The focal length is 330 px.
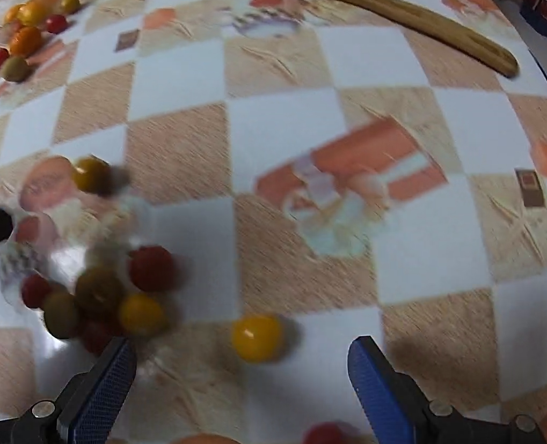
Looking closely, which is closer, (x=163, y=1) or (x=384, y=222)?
(x=384, y=222)

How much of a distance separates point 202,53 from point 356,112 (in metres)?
0.114

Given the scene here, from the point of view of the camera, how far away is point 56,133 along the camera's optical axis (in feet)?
0.651

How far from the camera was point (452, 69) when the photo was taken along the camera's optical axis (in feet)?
0.625

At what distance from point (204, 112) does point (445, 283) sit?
0.540ft

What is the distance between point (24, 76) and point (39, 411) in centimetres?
31.4

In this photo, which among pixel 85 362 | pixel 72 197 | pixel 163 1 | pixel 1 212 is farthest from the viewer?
pixel 163 1

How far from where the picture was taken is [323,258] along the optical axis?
0.515ft

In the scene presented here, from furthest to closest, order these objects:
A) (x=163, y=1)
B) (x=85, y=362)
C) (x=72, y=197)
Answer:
1. (x=163, y=1)
2. (x=72, y=197)
3. (x=85, y=362)

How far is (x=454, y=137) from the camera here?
0.569ft

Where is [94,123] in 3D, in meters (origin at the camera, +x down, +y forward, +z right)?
(-0.072, 0.197, -0.121)

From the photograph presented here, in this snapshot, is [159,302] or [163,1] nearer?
[159,302]

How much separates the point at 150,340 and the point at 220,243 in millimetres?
61

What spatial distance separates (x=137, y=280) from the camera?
5.66 inches

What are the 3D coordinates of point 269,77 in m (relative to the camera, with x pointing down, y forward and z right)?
(-0.091, 0.195, -0.001)

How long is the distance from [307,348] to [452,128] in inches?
6.01

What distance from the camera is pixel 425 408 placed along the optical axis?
2.78 inches

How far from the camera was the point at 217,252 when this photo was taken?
0.530ft

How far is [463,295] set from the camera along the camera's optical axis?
0.145 m

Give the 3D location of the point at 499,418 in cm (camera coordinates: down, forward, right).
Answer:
(9.7, 12.0, 12.3)

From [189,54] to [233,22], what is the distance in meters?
0.044

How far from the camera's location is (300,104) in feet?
0.610
